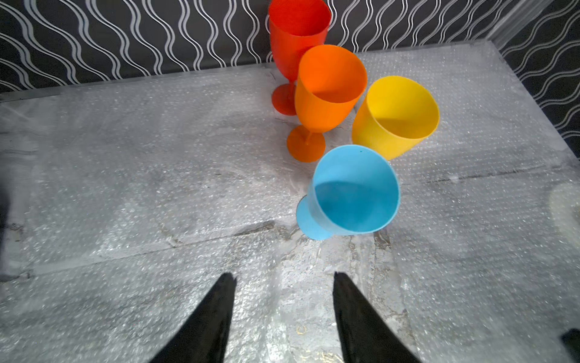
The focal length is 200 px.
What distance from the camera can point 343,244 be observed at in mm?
333

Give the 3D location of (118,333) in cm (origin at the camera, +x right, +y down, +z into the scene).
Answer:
(-22.7, 20.2, 27.4)

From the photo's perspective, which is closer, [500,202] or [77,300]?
[77,300]

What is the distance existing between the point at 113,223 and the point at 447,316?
0.532 m

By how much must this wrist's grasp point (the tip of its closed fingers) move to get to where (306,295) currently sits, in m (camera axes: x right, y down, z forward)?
(0.029, 0.120, 0.209)

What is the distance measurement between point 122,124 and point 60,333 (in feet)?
0.994

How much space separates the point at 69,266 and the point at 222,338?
364 millimetres

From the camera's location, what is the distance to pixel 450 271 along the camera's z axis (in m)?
0.331

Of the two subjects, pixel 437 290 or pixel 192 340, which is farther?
pixel 437 290

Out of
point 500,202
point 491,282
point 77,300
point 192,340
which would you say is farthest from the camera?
point 500,202

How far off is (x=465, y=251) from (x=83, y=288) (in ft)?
1.952

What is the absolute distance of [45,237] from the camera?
30.4cm

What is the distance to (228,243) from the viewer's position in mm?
320

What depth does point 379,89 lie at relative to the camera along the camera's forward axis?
24.7 cm

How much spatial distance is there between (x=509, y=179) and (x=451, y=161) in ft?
0.380

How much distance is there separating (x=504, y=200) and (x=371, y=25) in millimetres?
412

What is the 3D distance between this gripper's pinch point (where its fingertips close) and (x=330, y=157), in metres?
0.145

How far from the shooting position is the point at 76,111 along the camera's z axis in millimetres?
377

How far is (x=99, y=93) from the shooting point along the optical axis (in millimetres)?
392

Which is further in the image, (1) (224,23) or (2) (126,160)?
(1) (224,23)

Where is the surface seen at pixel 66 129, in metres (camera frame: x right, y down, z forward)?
(-0.394, -0.073, 0.363)

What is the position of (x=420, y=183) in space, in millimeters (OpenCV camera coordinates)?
(252, 17, 380)

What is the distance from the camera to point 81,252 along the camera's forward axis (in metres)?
0.301

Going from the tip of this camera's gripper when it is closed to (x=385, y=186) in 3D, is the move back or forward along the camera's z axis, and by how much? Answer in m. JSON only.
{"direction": "forward", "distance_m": 0.115}

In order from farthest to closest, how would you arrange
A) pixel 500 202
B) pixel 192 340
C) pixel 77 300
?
pixel 500 202 > pixel 77 300 > pixel 192 340

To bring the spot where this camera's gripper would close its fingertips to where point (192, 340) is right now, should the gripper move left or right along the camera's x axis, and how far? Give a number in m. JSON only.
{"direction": "left", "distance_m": 0.028}

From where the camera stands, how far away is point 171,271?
302 millimetres
